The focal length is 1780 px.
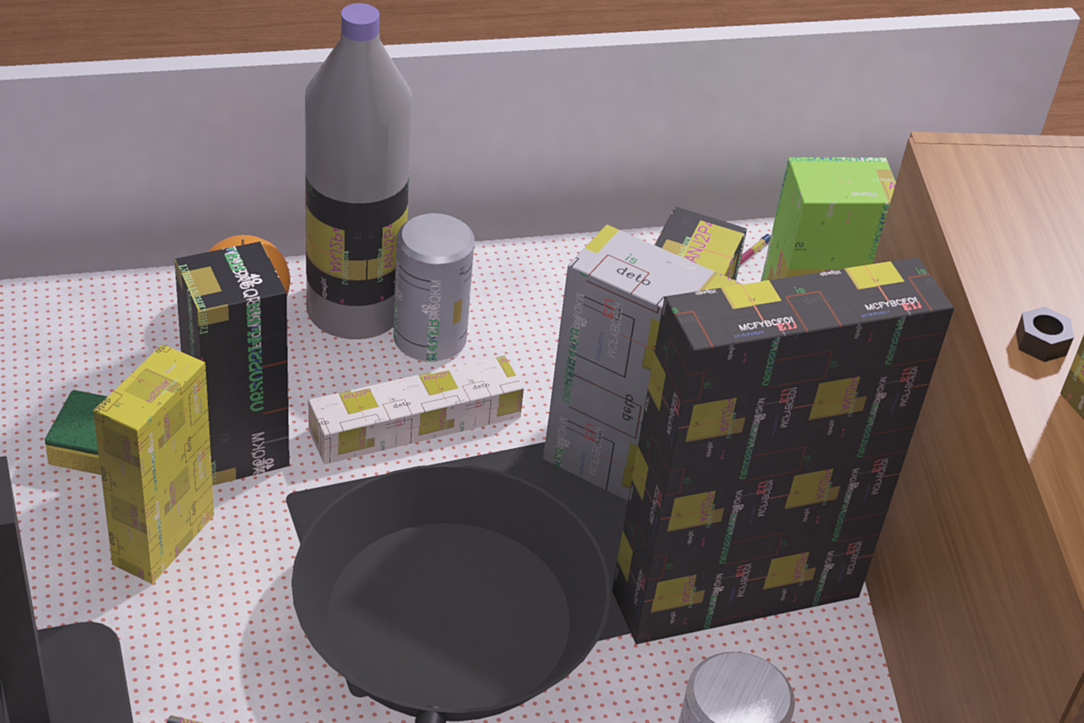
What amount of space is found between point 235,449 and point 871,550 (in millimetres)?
510

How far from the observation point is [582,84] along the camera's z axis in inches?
65.65

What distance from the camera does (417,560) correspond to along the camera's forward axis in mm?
1400

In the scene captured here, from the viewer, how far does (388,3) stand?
3107 millimetres

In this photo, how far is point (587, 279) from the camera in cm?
134.8

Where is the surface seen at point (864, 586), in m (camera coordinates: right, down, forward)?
(0.259, 0.181, 1.427)

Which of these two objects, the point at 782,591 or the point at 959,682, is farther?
the point at 782,591

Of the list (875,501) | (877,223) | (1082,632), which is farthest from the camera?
(877,223)

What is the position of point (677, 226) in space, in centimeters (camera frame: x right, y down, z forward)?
(11.2, -11.2, 146.7)

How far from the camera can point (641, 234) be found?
5.672 ft

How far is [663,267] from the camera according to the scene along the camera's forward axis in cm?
135.8

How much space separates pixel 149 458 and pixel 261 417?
147 millimetres

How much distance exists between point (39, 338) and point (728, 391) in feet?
2.205

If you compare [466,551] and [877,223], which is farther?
[877,223]

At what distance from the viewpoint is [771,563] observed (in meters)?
1.345

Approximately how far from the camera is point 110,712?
1267 mm

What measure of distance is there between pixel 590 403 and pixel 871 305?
301 mm
